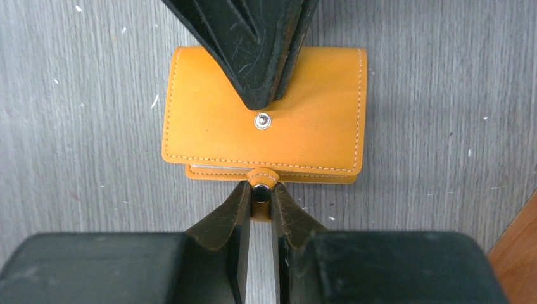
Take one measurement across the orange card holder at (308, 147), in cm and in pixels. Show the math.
True size ≈ 10.2 cm
Edge pixels: (165, 110), (365, 116)
Size in the image = √((365 - 165)² + (116 - 110)²) = 200 px
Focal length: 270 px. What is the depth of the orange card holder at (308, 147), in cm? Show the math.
Depth = focal length × true size / size in the image = 270 × 10.2 / 200 = 13.8 cm
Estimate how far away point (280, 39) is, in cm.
10.2
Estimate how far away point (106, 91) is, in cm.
17.9
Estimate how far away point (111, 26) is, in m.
0.17
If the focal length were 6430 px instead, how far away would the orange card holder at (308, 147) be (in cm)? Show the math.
Depth = focal length × true size / size in the image = 6430 × 10.2 / 200 = 327.9 cm
